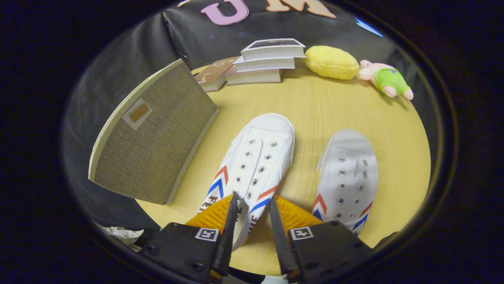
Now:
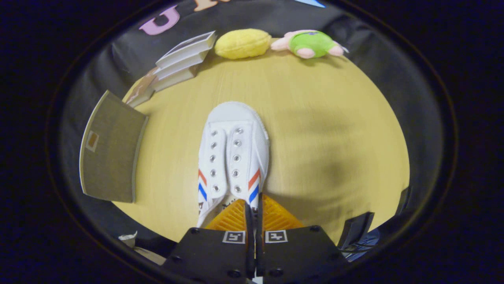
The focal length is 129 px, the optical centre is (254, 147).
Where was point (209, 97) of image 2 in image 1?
[306, 110]
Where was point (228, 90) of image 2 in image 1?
[327, 109]
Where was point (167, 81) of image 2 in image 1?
[247, 77]
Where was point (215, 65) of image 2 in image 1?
[303, 76]
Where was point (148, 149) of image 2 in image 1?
[212, 148]
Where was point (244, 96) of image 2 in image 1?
[345, 121]
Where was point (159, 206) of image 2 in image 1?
hidden
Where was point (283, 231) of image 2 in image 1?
on the gripper
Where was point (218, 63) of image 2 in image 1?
[307, 76]
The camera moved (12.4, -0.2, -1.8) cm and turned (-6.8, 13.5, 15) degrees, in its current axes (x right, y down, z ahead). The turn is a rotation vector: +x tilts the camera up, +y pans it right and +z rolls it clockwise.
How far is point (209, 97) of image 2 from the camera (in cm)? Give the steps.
Same point in image 1: (306, 110)
Lens distortion: too large to triangulate
Depth ≈ 26.1 cm
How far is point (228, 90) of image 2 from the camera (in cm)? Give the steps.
Same point in image 1: (327, 109)
Lens distortion: too large to triangulate
Depth ≈ 25.8 cm
